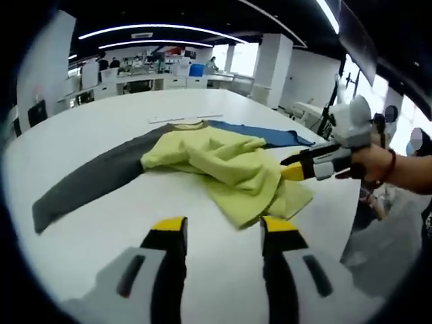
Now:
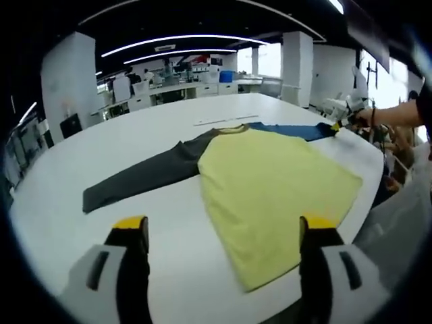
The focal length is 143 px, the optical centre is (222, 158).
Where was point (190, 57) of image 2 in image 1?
[164, 48]
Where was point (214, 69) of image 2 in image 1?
[185, 61]
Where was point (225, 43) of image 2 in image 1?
[202, 37]
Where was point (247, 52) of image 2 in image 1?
[223, 48]
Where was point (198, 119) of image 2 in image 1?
[154, 114]
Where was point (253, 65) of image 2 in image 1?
[227, 61]
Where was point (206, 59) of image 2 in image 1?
[181, 51]
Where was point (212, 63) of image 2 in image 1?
[185, 55]
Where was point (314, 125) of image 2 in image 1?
[285, 130]
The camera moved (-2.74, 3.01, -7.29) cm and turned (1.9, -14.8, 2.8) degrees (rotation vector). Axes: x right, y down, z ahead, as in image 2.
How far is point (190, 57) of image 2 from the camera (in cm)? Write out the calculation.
In image 1: (164, 48)
Lens distortion: too large to triangulate
Estimated depth ≈ 546.0 cm
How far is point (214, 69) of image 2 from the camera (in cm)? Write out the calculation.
In image 1: (185, 61)
Lens distortion: too large to triangulate
Estimated depth ≈ 229.5 cm
